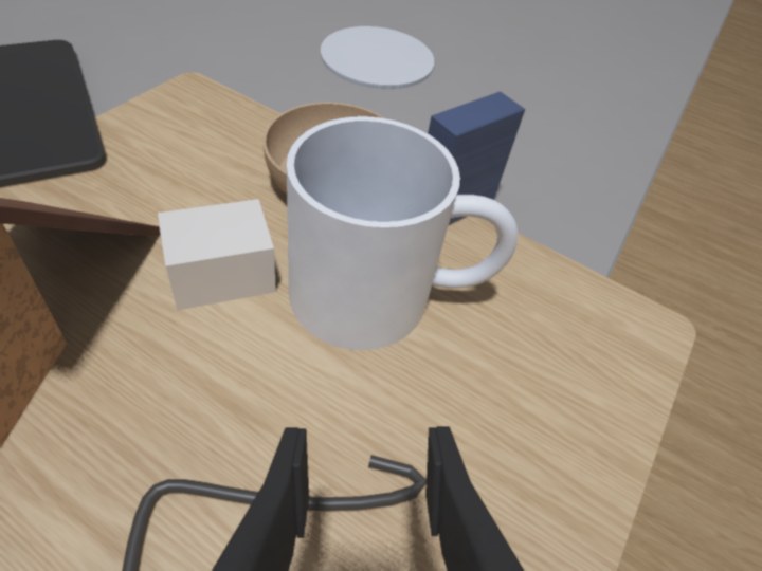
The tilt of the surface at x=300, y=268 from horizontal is 90 deg.
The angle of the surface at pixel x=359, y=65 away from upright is 90 deg.
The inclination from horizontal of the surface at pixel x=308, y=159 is 90 deg.
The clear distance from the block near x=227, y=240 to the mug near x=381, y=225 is 0.7 centimeters.
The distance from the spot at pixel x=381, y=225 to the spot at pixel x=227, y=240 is 9.7 centimeters.
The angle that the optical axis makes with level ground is 49 deg.
